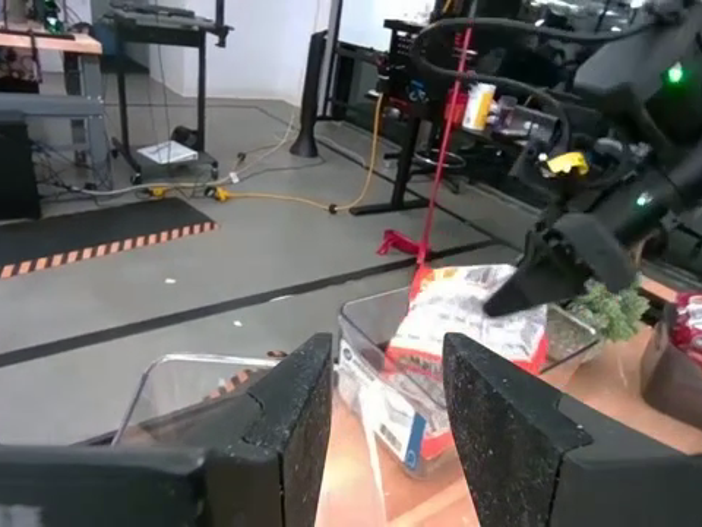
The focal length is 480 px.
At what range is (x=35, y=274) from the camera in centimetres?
200.4

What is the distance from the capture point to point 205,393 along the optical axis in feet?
1.225

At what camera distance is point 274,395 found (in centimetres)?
7.2

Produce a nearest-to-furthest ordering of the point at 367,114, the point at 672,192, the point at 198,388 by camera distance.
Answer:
the point at 672,192 < the point at 198,388 < the point at 367,114

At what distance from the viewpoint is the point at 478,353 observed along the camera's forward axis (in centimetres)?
9.2

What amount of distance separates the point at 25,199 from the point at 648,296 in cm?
265.7

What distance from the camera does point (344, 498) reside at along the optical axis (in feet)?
1.239

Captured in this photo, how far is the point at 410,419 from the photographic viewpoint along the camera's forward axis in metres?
0.380

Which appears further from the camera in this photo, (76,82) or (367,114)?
(367,114)

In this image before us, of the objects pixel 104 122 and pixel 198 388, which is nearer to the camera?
pixel 198 388

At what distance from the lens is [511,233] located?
329.9 centimetres

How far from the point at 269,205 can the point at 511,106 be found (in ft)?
5.006

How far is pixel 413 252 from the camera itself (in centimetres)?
278.9

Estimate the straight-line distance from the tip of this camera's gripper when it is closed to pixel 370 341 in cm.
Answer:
30.3

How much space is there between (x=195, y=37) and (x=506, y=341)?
288.7cm

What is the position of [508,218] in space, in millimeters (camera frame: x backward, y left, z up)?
(-3511, -1160, 329)

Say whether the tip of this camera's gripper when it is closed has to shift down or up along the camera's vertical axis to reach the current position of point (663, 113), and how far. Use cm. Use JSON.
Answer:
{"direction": "up", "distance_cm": 11.7}

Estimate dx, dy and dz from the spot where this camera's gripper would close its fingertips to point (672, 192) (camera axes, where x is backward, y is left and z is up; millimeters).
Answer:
(-210, -208, 68)

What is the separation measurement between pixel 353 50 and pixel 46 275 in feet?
10.321

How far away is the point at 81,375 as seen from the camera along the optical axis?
157.7cm

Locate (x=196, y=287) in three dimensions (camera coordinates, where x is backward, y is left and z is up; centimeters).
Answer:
(-212.7, 69.9, -10.9)

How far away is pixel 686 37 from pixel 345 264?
228.3 centimetres

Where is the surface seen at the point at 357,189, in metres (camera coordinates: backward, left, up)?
(-3.518, -0.048, 0.547)

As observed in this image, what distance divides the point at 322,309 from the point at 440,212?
1592mm

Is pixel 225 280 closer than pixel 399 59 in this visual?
Yes

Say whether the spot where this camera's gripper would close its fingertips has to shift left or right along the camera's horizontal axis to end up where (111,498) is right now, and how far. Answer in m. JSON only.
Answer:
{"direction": "left", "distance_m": 0.026}

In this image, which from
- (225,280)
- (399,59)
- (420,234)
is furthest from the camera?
(420,234)
